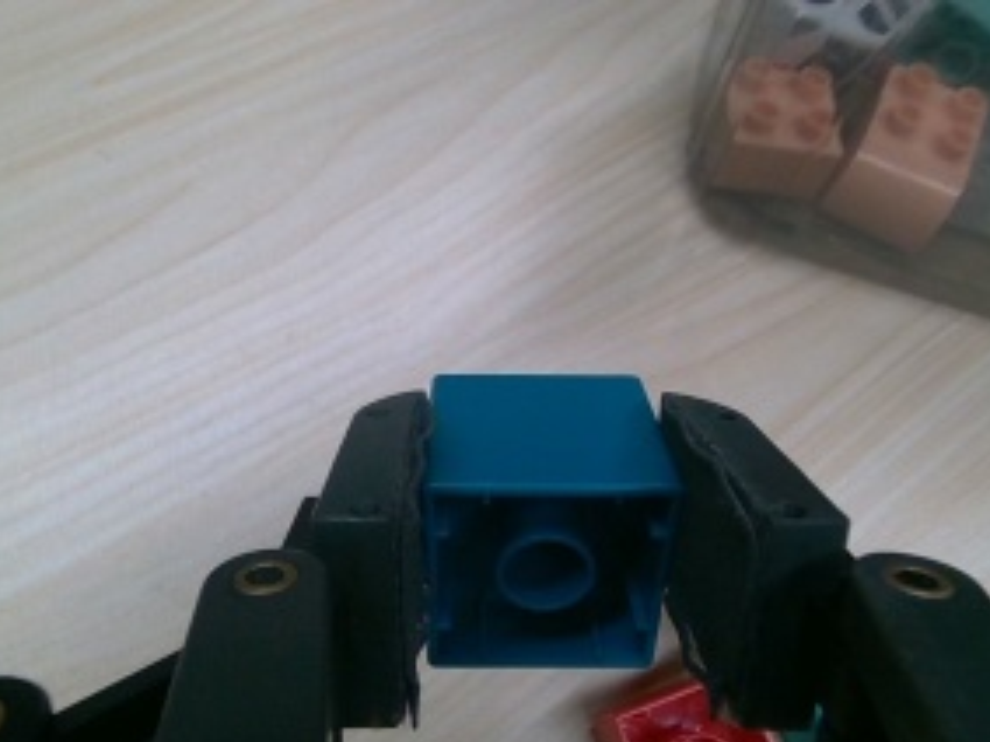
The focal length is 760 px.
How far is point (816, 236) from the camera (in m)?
0.234
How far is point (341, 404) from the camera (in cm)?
20.1
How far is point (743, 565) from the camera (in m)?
0.079
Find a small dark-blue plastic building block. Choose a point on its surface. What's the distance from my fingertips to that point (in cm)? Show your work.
Where the fingertips would meet: pixel (543, 471), depth ≈ 11.4 cm
Small dark-blue plastic building block: pixel (547, 484), depth ≈ 9.4 cm
Ahead = object depth - fingertip depth = 9.4 - 11.4 = -2.0 cm
Right of the fingertips ≈ -0.1 cm
Down from the fingertips ≈ 0.0 cm
Distance = √(ahead² + right² + down²) = √((-2.0)² + (-0.1)² + 0.0²) = 2.0 cm
